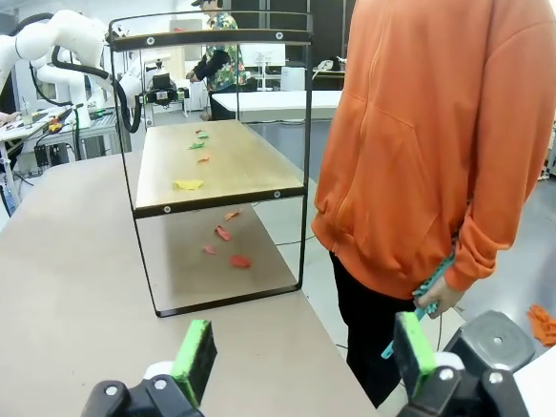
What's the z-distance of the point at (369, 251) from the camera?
Approximately 63.2 cm.

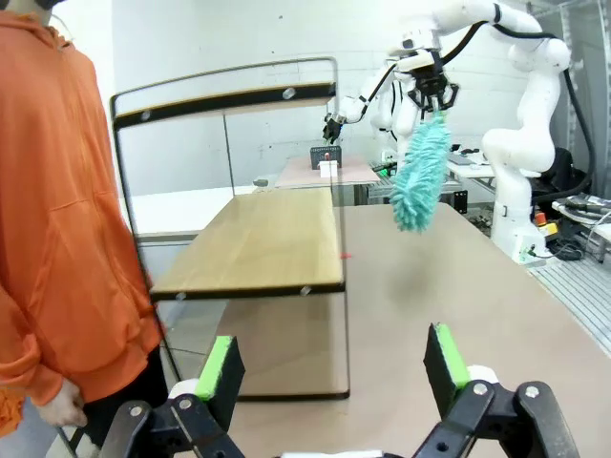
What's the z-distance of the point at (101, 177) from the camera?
Approximately 53.7 cm.

